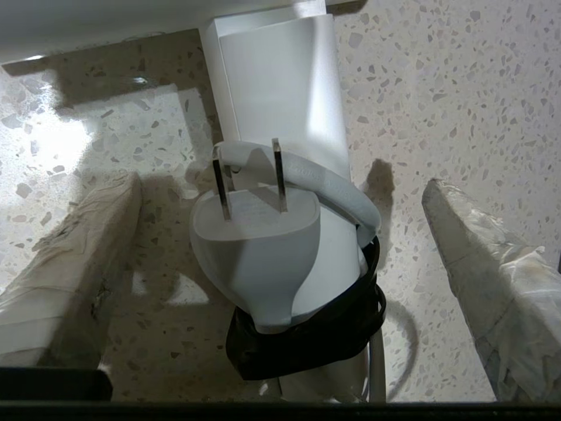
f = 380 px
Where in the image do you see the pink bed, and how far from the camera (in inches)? no pink bed in view
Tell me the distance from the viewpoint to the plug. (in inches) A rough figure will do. approx. 3 inches
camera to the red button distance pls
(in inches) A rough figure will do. can't see any red button
